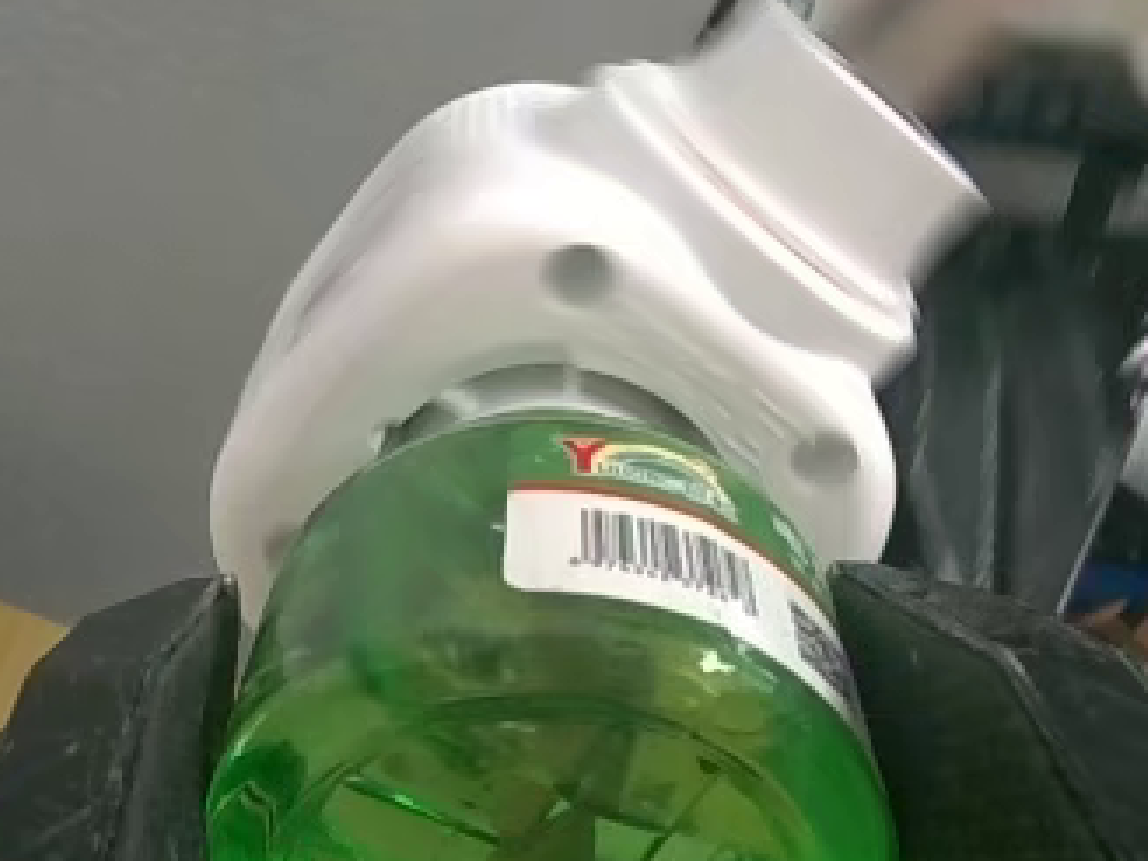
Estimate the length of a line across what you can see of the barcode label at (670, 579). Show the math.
Real size ≈ 2.3 cm
Edges: (507, 511), (843, 652)
Size in the image = sqrt((843 - 507)^2 + (652 - 511)^2) = 364 px
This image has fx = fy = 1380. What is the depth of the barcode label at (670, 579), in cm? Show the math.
Depth = focal length * real size / size in the image = 1380 * 2.3 / 364 = 8.7 cm
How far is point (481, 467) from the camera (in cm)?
9.2
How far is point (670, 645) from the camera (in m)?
0.078
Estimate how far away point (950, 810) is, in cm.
8.0
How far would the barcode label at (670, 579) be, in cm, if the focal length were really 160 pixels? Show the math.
Depth = focal length * real size / size in the image = 160 * 2.3 / 364 = 1.0 cm
